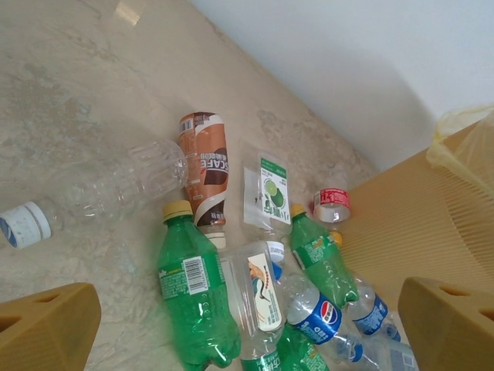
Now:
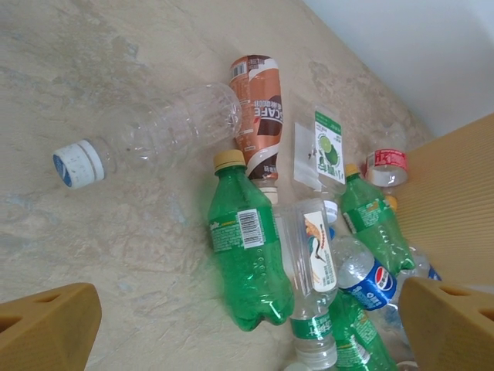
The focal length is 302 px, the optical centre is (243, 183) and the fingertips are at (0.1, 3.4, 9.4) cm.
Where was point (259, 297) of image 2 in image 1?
[206, 341]
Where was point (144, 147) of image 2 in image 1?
[91, 205]
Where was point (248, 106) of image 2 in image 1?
[194, 158]
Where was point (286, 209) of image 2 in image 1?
[231, 254]
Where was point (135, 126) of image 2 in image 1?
[81, 187]
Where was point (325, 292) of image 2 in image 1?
[271, 331]
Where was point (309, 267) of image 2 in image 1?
[254, 308]
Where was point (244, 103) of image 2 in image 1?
[191, 155]
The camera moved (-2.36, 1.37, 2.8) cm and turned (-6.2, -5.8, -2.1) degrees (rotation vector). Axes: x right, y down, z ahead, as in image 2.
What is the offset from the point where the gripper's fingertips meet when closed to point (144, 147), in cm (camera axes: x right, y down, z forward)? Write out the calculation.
Match in image 1: (91, 205)
Lens distortion: small
With the camera's turn undone = (91, 205) rotated by (6.2, 5.8, 2.1) degrees = (128, 167)
Disparity in y = 167 - 147 = 20 px
Pixels from centre = 167 - 183 = -16 px
Depth = (focal length * move down - pixels from centre * move ahead) / disparity = (302 * 1.37 - (-16) * 2.8) / 20 = (413.74 - (-44.8)) / 20 = 458.54 / 20 = 22.9 cm
Right of the camera = (x - centre x) * depth / focal length = (144 - 243) * 22.9 / 302 = -7.5 cm
Down from the camera = (y - centre y) * depth / focal length = (147 - 183) * 22.9 / 302 = -2.7 cm
Offset = (right, down, depth) - fingertips = (-7.5, -2.7, 22.9) - (0.1, 3.4, 9.4) = (-7.6, -6.1, 13.5) cm
Would the fingertips close on that exact spot? no
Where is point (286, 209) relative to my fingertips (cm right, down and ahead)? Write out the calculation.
Match in image 1: (231, 254)
Lens distortion: small
With the camera's turn undone = (231, 254) rotated by (6.2, 5.8, 2.1) degrees = (260, 220)
Disparity in x = 260 - 286 = -26 px
Pixels from centre = 260 - 243 = 17 px
Depth = (focal length * move right - pixels from centre * move ahead) / disparity = (302 * (-2.36) - 17 * 2.8) / (-26) = (-712.72 - 47.6) / (-26) = -760.32 / (-26) = 29.2 cm
Right of the camera = (x - centre x) * depth / focal length = (286 - 243) * 29.2 / 302 = 4.2 cm
Down from the camera = (y - centre y) * depth / focal length = (209 - 183) * 29.2 / 302 = 2.5 cm
Offset = (right, down, depth) - fingertips = (4.2, 2.5, 29.2) - (0.1, 3.4, 9.4) = (4.1, -0.9, 19.8) cm
Would the fingertips close on that exact spot? no
